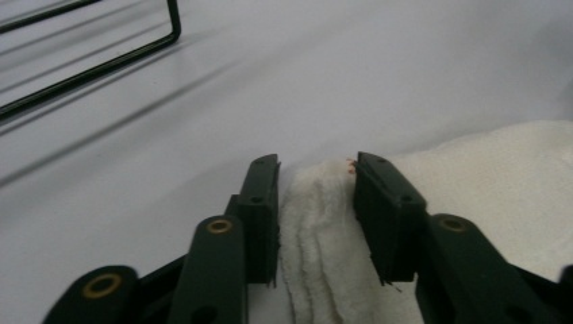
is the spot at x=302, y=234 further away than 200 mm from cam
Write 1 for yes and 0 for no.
0

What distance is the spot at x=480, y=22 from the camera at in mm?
Close to 184 mm.

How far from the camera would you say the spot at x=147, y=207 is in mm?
The spot at x=147, y=207 sits about 106 mm away.

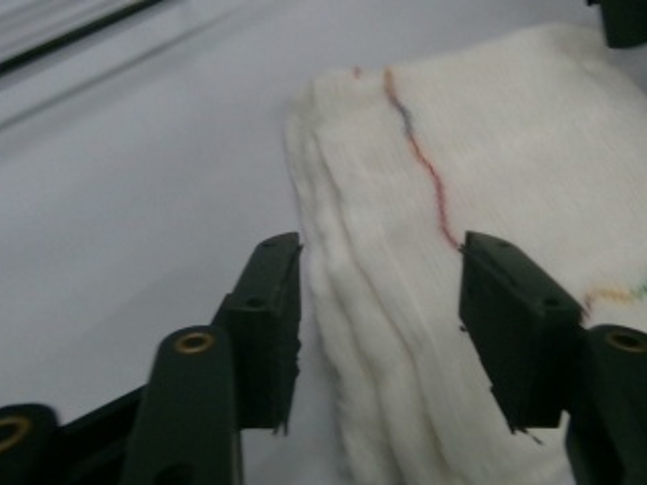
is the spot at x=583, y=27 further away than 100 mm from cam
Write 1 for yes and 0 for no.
1

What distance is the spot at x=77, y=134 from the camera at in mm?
Close to 168 mm.

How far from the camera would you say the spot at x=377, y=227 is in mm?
The spot at x=377, y=227 sits about 155 mm away.

